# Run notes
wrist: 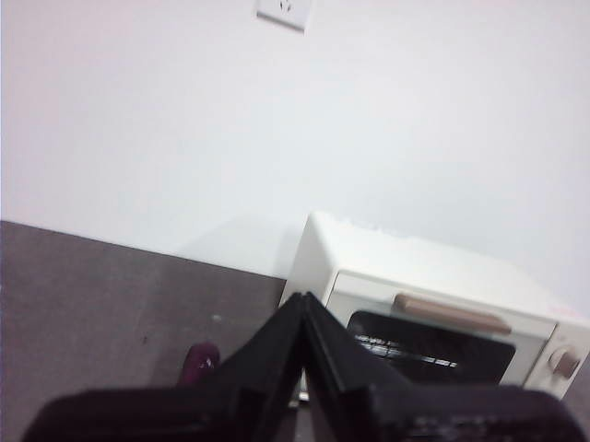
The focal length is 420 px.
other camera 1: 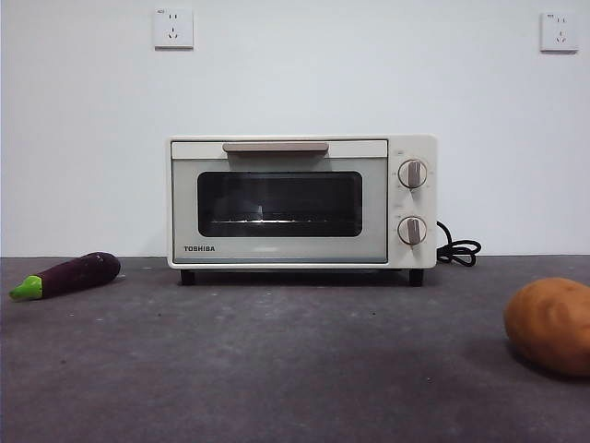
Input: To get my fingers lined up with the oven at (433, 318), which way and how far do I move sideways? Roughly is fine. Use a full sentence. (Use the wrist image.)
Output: The lateral move that lines the hand up with the oven at (433, 318) is 14 centimetres right.
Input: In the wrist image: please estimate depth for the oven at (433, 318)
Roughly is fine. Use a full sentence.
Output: In camera coordinates, the oven at (433, 318) has a depth of 46 centimetres.
